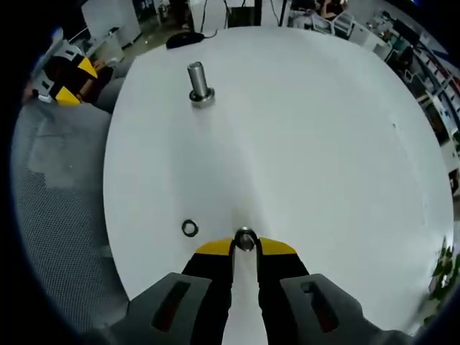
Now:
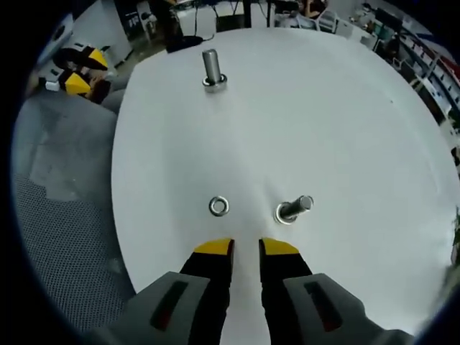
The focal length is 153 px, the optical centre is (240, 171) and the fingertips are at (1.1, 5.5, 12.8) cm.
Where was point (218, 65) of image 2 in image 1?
[204, 80]
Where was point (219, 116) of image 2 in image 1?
[205, 131]
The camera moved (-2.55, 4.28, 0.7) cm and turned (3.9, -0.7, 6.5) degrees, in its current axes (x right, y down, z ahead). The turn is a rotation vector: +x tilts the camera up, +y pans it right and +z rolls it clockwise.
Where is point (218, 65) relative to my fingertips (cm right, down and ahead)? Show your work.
In image 1: (204, 80)
Lens distortion: too large to triangulate
Depth by eye ≈ 17.0 cm
Right of the camera ≈ -3.1 cm
Down from the camera ≈ -14.5 cm
Offset = (right, down, depth) - fingertips = (-3.1, -14.5, 17.0) - (1.1, 5.5, 12.8) = (-4.2, -20.0, 4.2) cm
Would closing now pinch that exact spot? no
